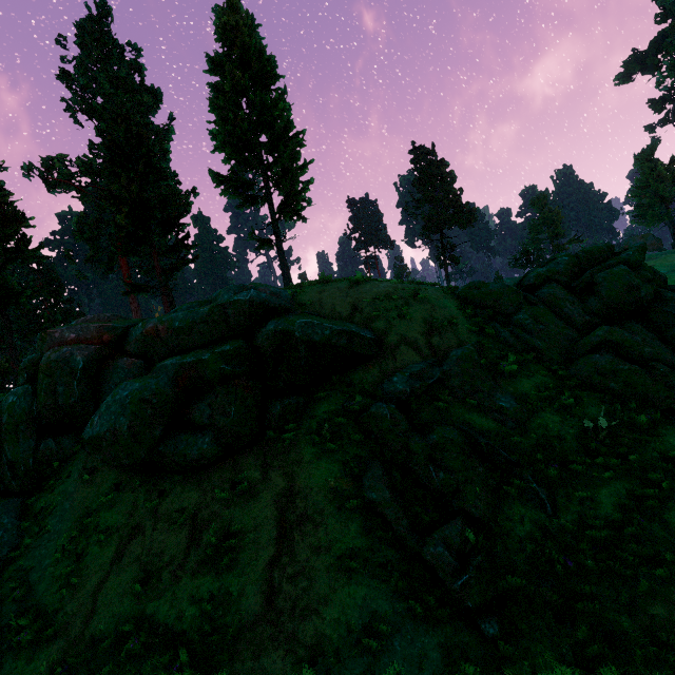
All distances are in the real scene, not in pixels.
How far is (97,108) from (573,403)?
4697cm

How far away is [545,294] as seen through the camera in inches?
496

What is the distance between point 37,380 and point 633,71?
102 metres

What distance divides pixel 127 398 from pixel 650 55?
329 feet

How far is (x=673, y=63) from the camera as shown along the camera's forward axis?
50094mm

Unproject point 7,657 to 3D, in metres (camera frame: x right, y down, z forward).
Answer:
(-7.12, 6.91, 7.29)

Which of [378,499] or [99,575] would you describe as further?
[99,575]

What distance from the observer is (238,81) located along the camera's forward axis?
1612 centimetres

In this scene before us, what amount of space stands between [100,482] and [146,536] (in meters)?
2.64

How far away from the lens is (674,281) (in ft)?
115

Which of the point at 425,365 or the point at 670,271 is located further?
the point at 670,271

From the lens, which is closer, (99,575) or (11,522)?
(99,575)

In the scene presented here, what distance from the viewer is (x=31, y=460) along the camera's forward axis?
10258mm

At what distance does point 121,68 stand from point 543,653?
168ft

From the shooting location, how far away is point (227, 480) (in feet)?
26.3

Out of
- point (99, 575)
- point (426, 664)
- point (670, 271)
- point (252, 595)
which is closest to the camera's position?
point (426, 664)

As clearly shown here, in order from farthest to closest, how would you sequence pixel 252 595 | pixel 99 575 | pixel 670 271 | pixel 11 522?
1. pixel 670 271
2. pixel 11 522
3. pixel 99 575
4. pixel 252 595

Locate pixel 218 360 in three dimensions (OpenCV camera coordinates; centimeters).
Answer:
(-299, 57, 851)

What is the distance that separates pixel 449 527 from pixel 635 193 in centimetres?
6841

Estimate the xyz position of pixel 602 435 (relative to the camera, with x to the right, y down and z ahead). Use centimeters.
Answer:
(616, 227, 784)

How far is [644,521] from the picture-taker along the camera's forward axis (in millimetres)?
6395

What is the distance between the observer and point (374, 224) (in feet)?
241

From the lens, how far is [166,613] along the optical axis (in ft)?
21.7
